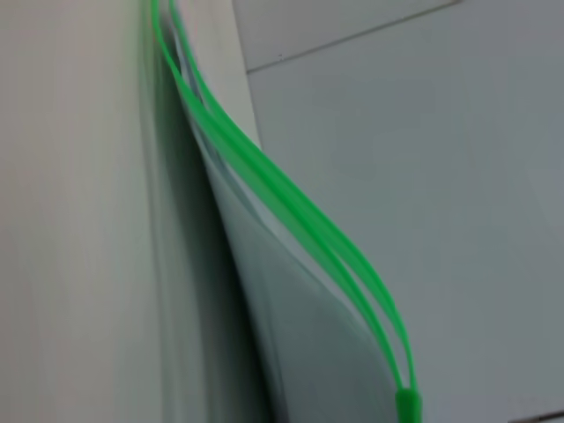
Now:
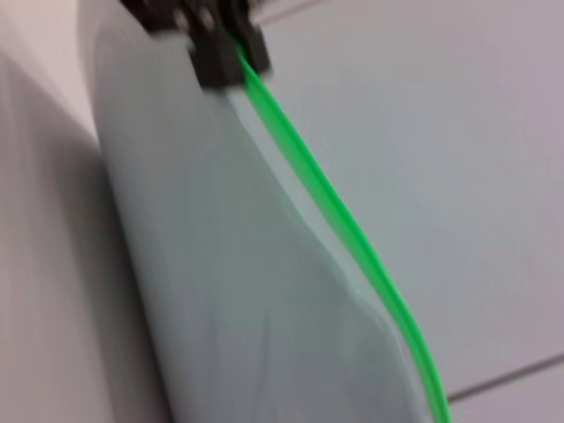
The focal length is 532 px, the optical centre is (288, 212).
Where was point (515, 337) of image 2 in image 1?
out of view
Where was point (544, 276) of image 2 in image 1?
out of view
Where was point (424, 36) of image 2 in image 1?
[541, 59]
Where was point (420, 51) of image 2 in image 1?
[536, 73]
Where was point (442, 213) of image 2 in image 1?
[549, 234]
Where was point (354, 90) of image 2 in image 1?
[467, 106]
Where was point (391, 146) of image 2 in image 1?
[501, 164]
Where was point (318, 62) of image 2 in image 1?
[433, 77]
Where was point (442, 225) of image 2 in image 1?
[549, 245]
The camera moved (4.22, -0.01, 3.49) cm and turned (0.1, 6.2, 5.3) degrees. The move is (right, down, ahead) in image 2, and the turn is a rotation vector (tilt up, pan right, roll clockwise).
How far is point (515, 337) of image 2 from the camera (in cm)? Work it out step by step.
Match in image 1: out of view, so can't triangulate
Depth by eye ≈ 38.0 cm
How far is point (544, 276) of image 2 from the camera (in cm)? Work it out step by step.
Match in image 1: out of view, so can't triangulate
Depth by eye ≈ 39.5 cm
